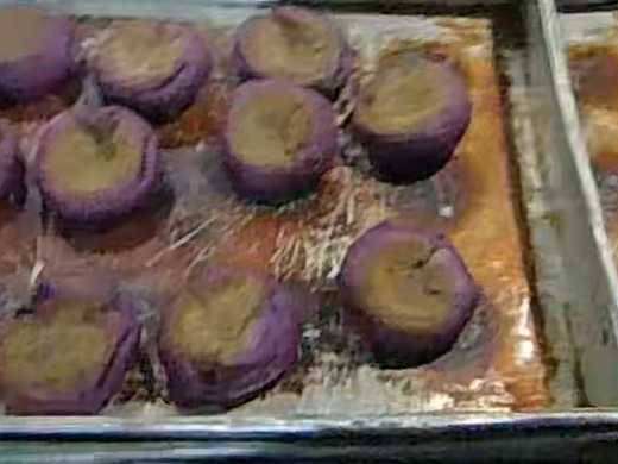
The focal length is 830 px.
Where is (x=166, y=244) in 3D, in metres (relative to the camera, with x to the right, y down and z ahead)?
(-0.095, 0.008, 0.555)

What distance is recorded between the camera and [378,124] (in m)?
0.600

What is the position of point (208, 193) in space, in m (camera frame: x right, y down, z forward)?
(-0.070, -0.027, 0.579)

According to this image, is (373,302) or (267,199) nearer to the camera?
(373,302)

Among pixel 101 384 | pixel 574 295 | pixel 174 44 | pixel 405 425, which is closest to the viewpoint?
pixel 405 425

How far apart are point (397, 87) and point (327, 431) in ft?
0.906

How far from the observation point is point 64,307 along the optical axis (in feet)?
1.621

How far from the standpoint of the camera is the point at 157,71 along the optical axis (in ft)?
2.034

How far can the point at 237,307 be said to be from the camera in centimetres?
48.4

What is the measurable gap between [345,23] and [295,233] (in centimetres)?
21.2

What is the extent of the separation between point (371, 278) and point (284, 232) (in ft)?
0.281

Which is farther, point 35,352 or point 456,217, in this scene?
point 456,217

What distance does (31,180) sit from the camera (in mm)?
580

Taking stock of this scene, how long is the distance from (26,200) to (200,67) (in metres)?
0.160

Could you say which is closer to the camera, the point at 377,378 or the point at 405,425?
the point at 405,425

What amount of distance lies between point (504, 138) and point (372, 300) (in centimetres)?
18.9

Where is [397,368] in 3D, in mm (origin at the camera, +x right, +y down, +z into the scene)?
(54, 83, 503)

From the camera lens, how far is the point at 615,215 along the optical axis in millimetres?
563

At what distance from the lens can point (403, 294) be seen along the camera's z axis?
0.495m

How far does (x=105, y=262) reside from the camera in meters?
0.543

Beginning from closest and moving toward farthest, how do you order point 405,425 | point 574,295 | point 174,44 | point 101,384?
point 405,425, point 101,384, point 574,295, point 174,44

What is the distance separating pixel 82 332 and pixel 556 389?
28.1cm

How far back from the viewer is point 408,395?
0.492m
